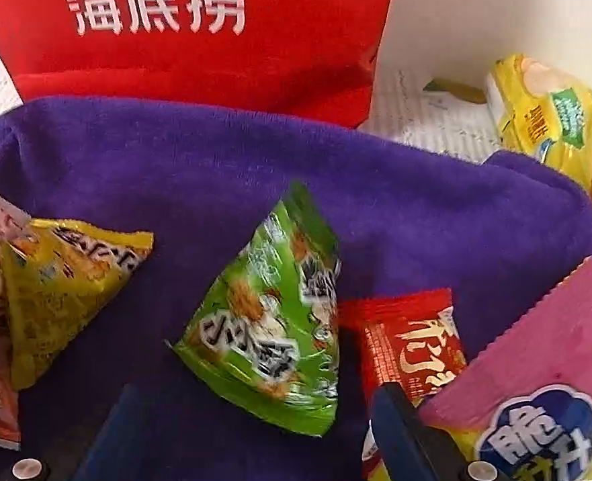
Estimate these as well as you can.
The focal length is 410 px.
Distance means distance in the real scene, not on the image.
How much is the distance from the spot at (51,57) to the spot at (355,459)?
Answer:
approximately 26.1 centimeters
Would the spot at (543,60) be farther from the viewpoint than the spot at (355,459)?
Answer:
yes
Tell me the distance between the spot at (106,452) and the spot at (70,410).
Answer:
approximately 9.0 centimeters
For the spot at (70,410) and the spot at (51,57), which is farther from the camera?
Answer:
the spot at (51,57)
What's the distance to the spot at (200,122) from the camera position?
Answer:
approximately 20.4 centimeters
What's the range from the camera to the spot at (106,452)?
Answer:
approximately 7.6 centimeters
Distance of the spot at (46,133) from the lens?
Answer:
approximately 20.5 centimeters
